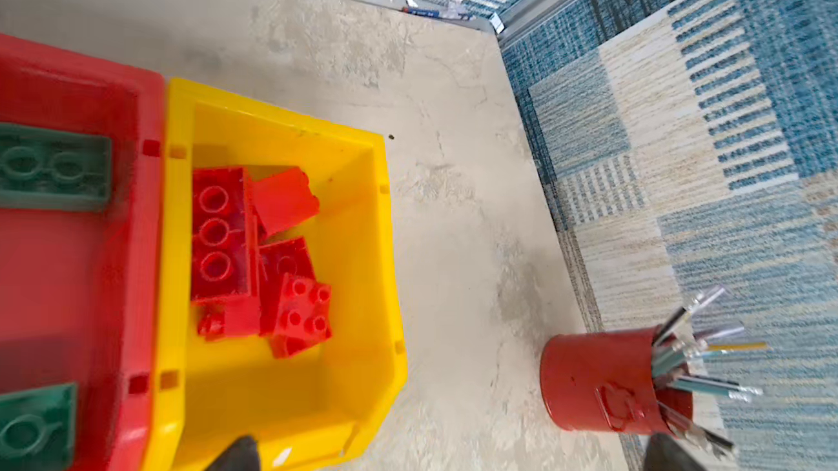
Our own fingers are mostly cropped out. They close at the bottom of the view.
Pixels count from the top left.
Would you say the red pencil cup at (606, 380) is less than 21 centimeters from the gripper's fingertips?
No
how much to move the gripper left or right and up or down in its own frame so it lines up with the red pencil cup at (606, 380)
14.8 centimeters right / 22.7 centimeters down
